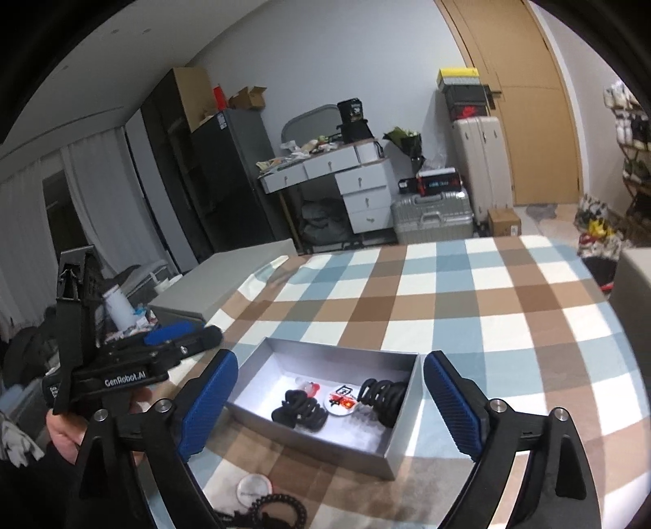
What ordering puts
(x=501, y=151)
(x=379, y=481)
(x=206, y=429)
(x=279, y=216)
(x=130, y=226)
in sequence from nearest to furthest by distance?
1. (x=206, y=429)
2. (x=379, y=481)
3. (x=501, y=151)
4. (x=279, y=216)
5. (x=130, y=226)

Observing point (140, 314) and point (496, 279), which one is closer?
point (496, 279)

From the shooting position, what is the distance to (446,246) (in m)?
0.480

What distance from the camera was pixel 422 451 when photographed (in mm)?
171

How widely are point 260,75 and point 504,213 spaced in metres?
2.351

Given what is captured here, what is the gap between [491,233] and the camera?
48.59 inches

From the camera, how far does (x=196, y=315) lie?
47.8 cm

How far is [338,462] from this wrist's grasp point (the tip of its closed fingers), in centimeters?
12.5

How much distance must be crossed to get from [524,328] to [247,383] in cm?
33.4

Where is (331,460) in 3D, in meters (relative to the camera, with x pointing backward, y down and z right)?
(-0.176, 0.153, -0.001)

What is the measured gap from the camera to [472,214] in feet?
3.981

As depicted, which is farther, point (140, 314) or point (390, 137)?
point (390, 137)

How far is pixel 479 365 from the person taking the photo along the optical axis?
0.225 m

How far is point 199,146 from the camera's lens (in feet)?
5.854

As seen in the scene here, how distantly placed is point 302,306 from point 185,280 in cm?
51.3

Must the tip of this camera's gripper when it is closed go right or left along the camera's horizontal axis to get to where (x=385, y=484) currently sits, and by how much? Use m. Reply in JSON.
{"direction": "right", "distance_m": 0.043}

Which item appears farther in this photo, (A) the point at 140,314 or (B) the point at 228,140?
(B) the point at 228,140

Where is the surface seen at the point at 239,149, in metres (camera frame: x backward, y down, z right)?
(-1.715, -1.073, -0.748)

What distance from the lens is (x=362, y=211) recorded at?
67.37 inches

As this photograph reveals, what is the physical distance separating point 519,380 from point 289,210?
6.863 ft

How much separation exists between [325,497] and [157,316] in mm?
779

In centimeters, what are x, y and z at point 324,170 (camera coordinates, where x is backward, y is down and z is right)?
(-160.9, -77.3, -5.5)

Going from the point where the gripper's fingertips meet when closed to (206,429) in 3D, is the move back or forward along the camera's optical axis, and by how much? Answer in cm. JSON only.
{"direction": "back", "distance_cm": 5.5}

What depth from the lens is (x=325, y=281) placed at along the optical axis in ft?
1.681

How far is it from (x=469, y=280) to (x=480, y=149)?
128.2 cm

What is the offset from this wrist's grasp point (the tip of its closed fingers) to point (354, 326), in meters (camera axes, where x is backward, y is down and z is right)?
(-0.230, 0.027, 0.032)

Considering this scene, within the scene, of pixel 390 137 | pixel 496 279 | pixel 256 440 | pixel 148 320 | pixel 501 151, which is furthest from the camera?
pixel 390 137
